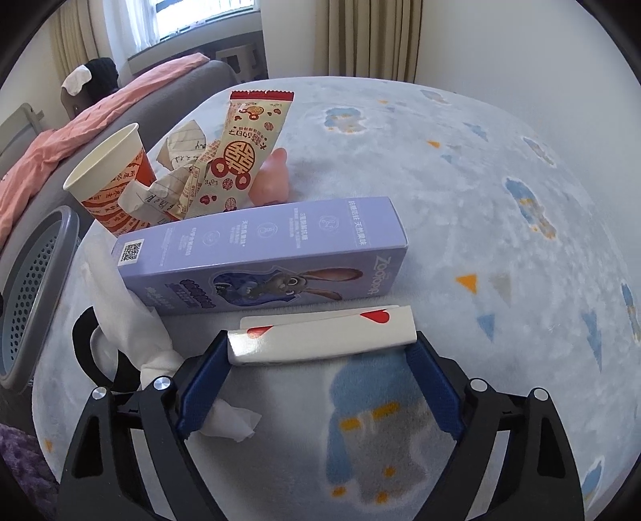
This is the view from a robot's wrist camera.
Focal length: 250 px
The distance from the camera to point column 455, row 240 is fifteen centimetres.
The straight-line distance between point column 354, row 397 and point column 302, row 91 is forty-two centimetres.
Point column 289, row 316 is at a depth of twelve centimetres.
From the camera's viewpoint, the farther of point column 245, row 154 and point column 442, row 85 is point column 442, row 85.
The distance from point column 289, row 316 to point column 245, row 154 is ten centimetres.
